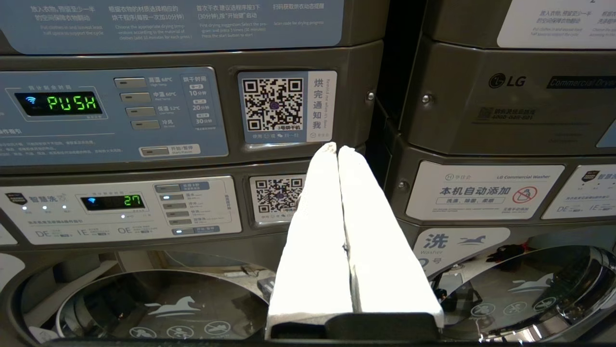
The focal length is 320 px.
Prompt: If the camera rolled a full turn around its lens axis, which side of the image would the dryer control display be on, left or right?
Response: left

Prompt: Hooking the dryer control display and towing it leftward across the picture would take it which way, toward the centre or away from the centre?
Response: away from the centre

